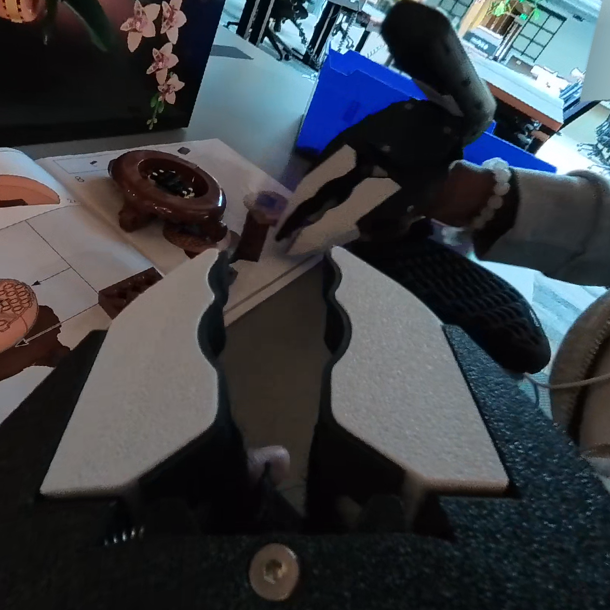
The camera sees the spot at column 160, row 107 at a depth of 35.3 cm.
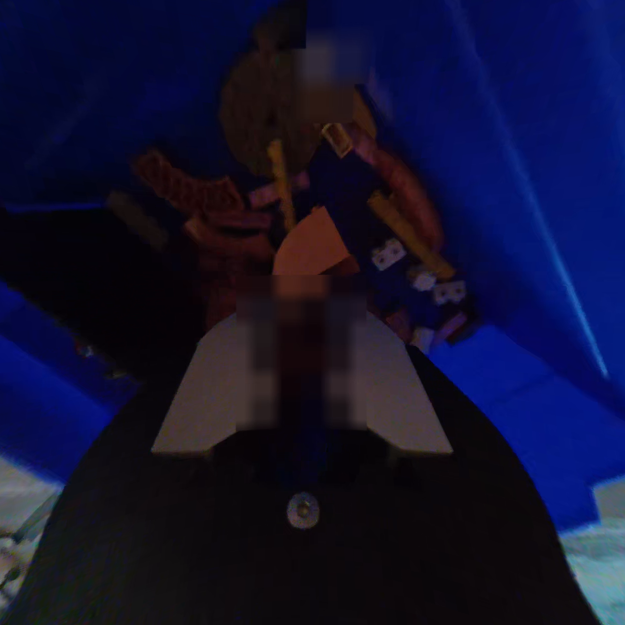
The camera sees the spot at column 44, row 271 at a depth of 9.6 cm.
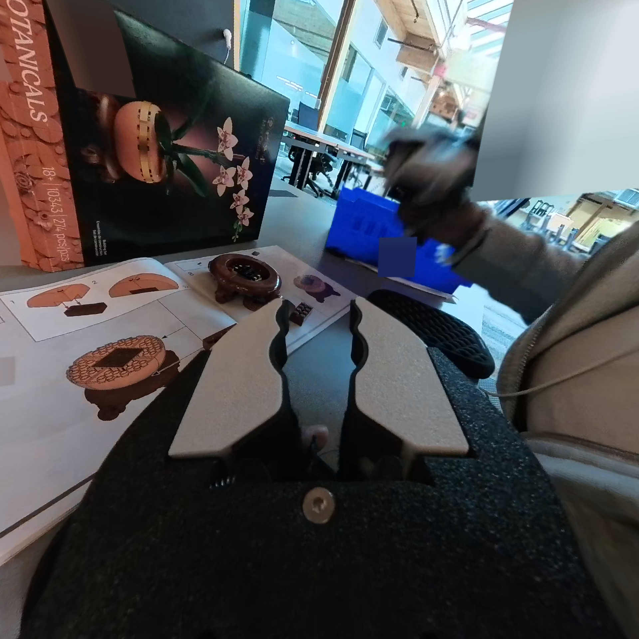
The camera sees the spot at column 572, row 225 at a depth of 457.6 cm.
